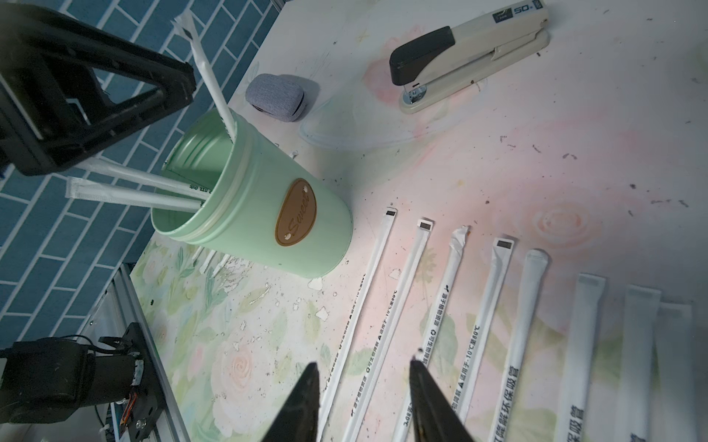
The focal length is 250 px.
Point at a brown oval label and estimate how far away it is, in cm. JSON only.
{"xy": [298, 210], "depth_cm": 21.7}
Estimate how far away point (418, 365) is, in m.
0.09
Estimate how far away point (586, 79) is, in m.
0.22
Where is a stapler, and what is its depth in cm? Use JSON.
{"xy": [448, 59], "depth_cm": 25.5}
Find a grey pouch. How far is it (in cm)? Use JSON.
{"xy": [274, 94], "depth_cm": 42.2}
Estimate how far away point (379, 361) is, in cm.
23.1
